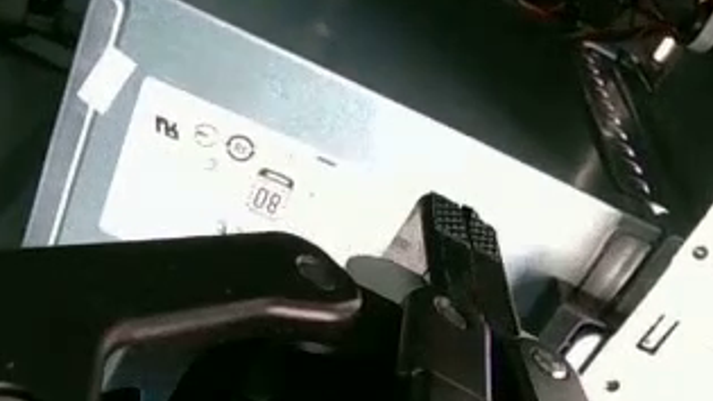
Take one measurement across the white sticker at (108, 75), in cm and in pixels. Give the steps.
Real size ≈ 1.5 cm
Opposite edges: (88, 106), (124, 53)
Apparent size = √((124 − 88)² + (106 − 53)²) = 64 px
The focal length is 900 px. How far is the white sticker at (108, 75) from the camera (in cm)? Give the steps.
Distance from the camera = focal length × real size / apparent size = 900 × 1.5 / 64 = 21.1 cm
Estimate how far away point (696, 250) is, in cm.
19.7
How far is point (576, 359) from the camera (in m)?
0.217
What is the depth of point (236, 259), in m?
0.108
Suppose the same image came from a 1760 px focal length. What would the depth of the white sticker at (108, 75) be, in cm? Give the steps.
Distance from the camera = focal length × real size / apparent size = 1760 × 1.5 / 64 = 41.2 cm
